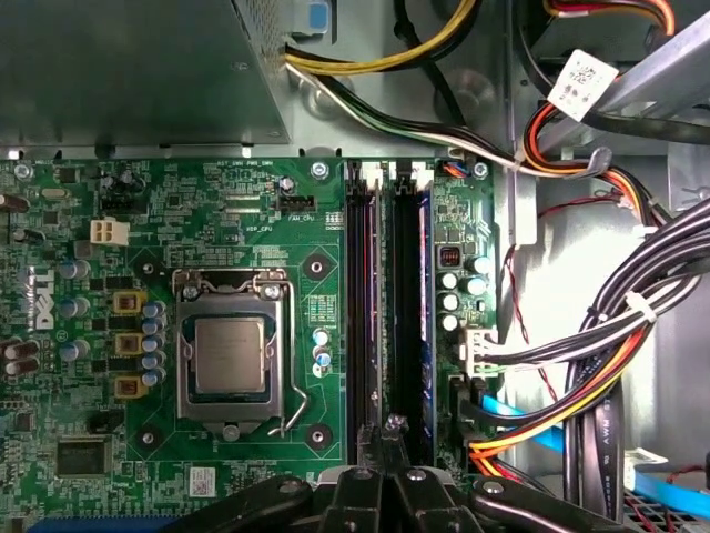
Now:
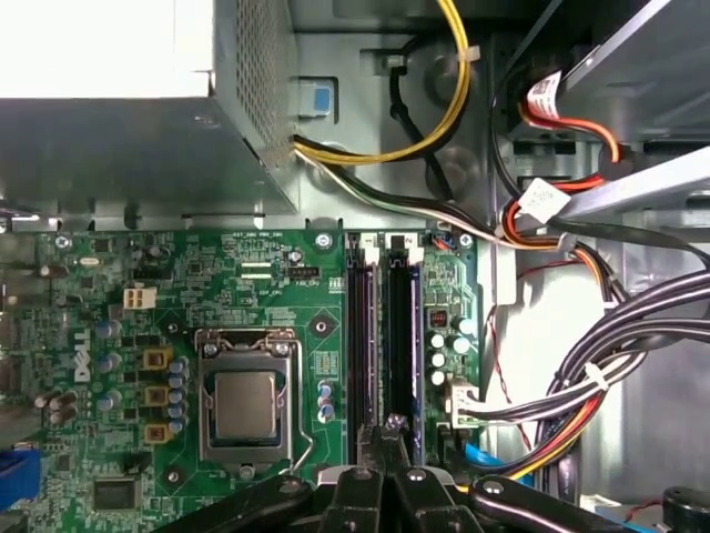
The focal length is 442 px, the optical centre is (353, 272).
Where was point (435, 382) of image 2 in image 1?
[447, 327]
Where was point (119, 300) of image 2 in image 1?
[86, 236]
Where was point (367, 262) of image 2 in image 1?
[369, 188]
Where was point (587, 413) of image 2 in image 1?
[629, 350]
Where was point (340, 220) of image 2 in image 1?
[338, 150]
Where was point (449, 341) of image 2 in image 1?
[463, 284]
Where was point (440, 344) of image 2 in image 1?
[453, 285]
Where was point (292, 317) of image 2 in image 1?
[283, 256]
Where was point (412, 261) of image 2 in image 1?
[420, 186]
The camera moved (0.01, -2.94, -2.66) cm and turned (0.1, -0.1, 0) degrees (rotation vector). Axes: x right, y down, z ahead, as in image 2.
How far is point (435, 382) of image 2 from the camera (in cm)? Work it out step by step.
Same point in image 1: (447, 327)
Lens distortion: small
Corrected for the turn = (447, 327) rotated by (-0.1, 0.1, 0) degrees = (448, 328)
Shift in y = 328 - 382 = -54 px
Pixels from centre = 328 - 272 = 56 px
Depth = (focal length * move down - pixels from centre * move ahead) / shift = (442 * (-2.94) - 56 * (-2.66)) / (-54) = (-1299.48 - (-148.96)) / (-54) = -1150.52 / (-54) = 21.3 cm
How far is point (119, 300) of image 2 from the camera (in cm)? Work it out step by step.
Same point in image 1: (86, 236)
Lens distortion: small
Corrected for the turn = (86, 236) rotated by (-0.1, 0.1, 0) degrees = (87, 237)
Shift in y = 237 - 300 = -63 px
Pixels from centre = 237 - 272 = -35 px
Depth = (focal length * move down - pixels from centre * move ahead) / shift = (442 * (-2.94) - (-35) * (-2.66)) / (-63) = (-1299.48 - 93.1) / (-63) = -1392.58 / (-63) = 22.1 cm
